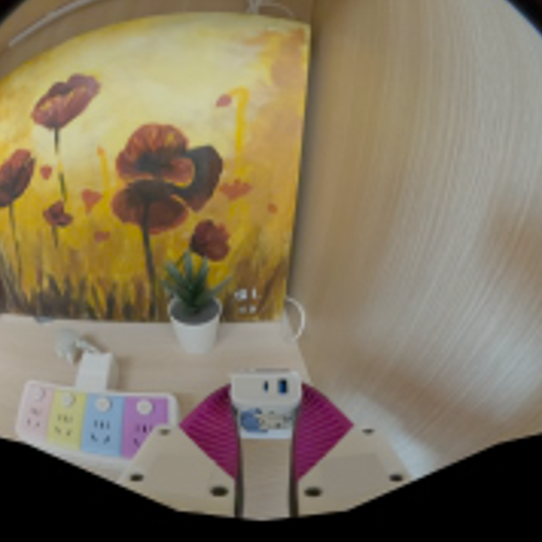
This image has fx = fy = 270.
<question>Looking at this photo, is pixel (299, 296) or pixel (379, 315) farther from where the picture was taken?</question>
<answer>Pixel (299, 296), I'd say.</answer>
<question>i need the depth for pixel (424, 135)
I need it in m.</question>
<answer>Looks like 0.118 m.</answer>
<question>Need the camera-distance difference: pixel (95, 321) minus pixel (397, 409). I need it in m.</question>
<answer>Depth difference is 0.158 m.</answer>
<question>What distance separates pixel (44, 208) from the camera? I need it in m.</question>
<answer>0.227 m or so.</answer>
<question>Estimate the camera's range to pixel (181, 473). I need it in m.</question>
<answer>About 0.066 m from the camera.</answer>
